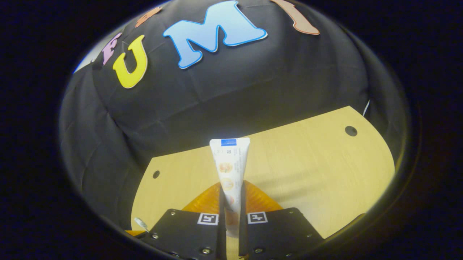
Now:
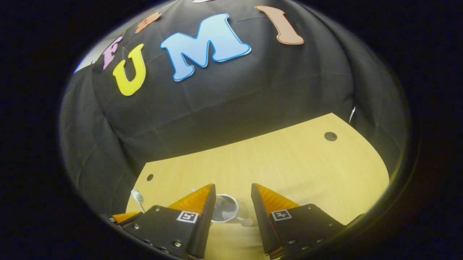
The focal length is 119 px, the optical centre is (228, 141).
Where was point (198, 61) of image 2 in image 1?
[206, 47]
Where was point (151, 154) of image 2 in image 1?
[157, 148]
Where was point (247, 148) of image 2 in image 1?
[264, 142]
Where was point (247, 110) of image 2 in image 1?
[263, 99]
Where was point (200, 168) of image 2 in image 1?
[212, 164]
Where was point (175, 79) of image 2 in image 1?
[181, 67]
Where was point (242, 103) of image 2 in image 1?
[257, 91]
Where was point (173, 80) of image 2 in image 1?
[179, 68]
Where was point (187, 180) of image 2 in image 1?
[198, 177]
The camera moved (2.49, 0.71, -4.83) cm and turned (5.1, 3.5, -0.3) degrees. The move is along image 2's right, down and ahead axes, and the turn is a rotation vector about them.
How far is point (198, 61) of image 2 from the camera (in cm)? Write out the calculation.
Match in image 1: (206, 47)
Lens distortion: too large to triangulate
Depth by eye ≈ 34.4 cm
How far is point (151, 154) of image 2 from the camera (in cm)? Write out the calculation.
Match in image 1: (157, 148)
Lens distortion: too large to triangulate
Depth by eye ≈ 70.8 cm
